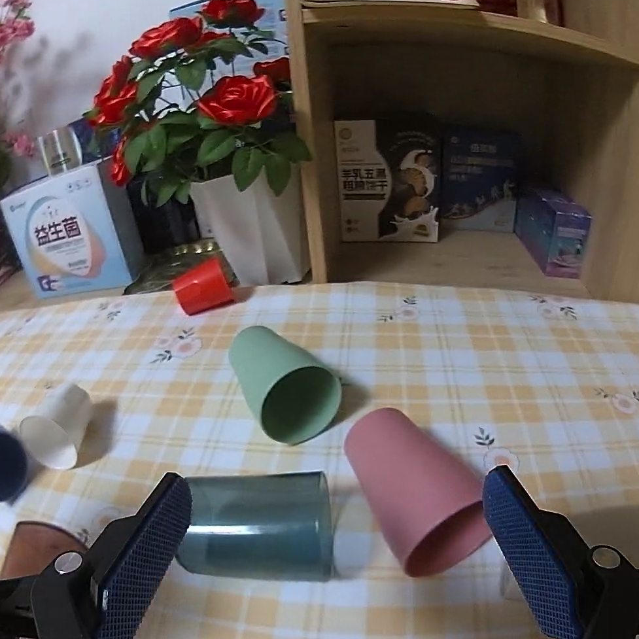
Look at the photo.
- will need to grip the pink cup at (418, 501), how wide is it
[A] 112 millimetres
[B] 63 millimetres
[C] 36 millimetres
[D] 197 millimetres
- B
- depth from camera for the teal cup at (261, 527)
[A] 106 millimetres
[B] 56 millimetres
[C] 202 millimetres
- C
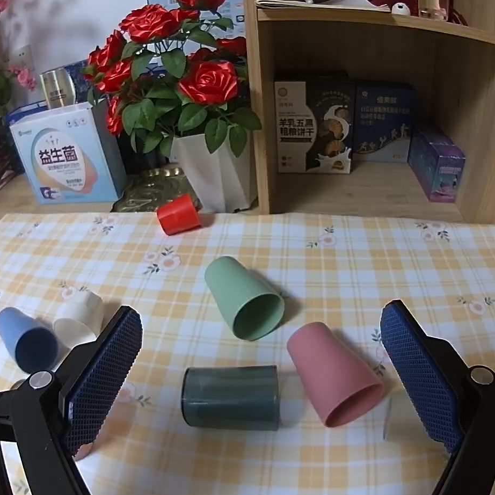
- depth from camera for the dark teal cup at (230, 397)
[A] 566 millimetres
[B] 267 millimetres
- B
